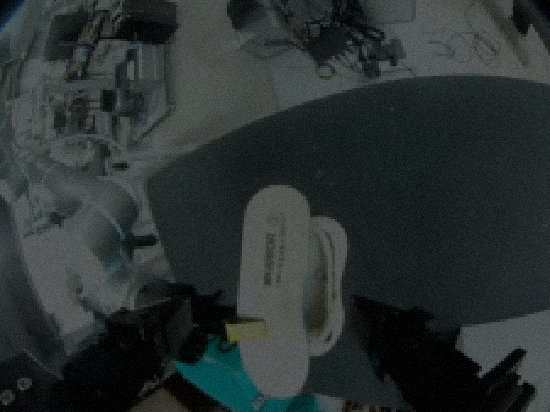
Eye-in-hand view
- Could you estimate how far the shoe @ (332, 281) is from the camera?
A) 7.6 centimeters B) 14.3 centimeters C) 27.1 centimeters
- C
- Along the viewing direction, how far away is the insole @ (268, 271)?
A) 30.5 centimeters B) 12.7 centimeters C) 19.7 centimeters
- C
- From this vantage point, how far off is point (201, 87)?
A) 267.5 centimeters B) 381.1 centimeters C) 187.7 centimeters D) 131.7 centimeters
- D
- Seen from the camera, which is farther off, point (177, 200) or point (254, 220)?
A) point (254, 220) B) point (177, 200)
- B
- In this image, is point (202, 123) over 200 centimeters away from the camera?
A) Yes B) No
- B
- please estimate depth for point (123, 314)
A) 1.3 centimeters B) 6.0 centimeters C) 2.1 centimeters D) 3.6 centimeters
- B
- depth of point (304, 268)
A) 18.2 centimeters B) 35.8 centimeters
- A
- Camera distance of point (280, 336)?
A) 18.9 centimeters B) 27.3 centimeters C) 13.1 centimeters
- A
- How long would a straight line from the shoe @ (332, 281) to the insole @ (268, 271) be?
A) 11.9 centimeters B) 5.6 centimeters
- A
